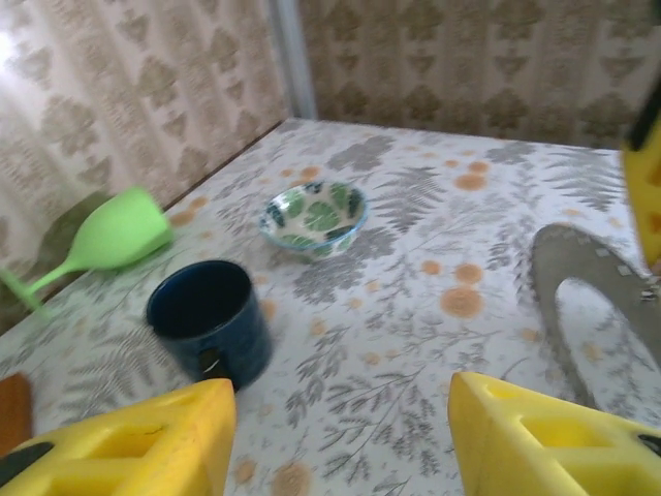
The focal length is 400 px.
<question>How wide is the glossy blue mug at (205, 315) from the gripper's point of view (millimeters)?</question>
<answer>76 millimeters, roughly.</answer>
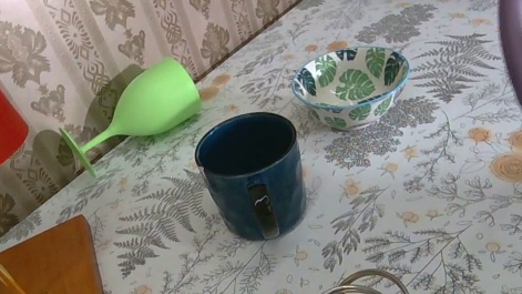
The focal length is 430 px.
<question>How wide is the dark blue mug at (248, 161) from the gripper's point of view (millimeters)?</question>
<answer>80 millimeters, roughly.</answer>
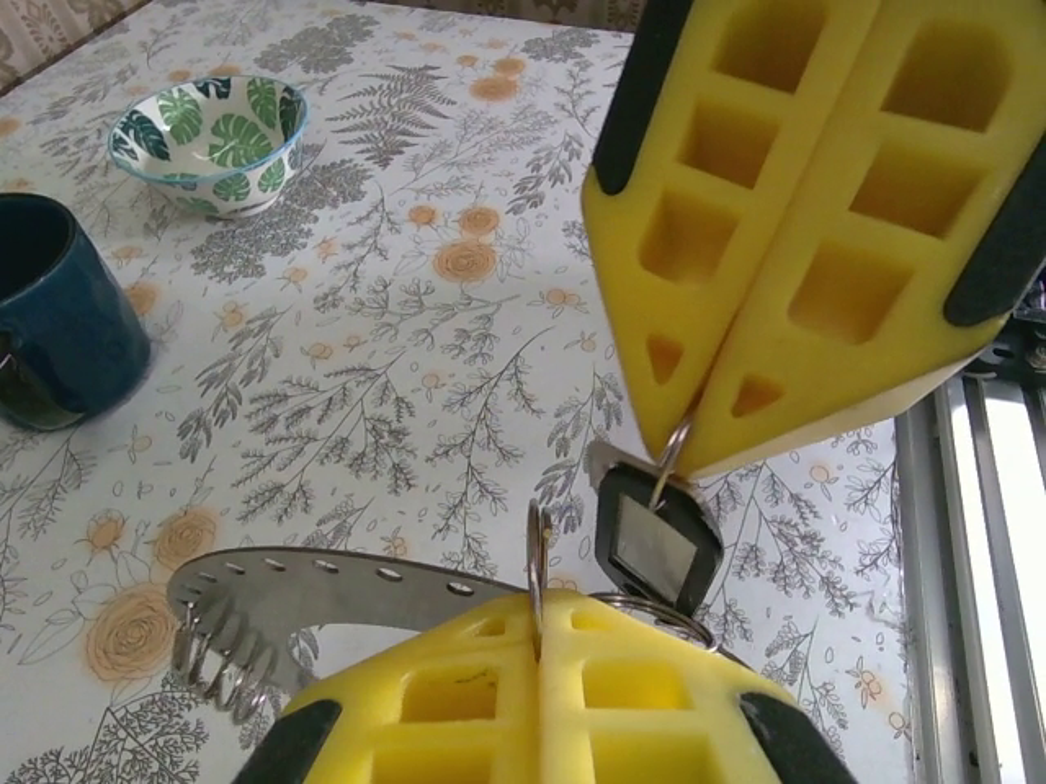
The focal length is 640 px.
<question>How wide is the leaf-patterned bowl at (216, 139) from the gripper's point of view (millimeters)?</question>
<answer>117 millimeters, roughly.</answer>
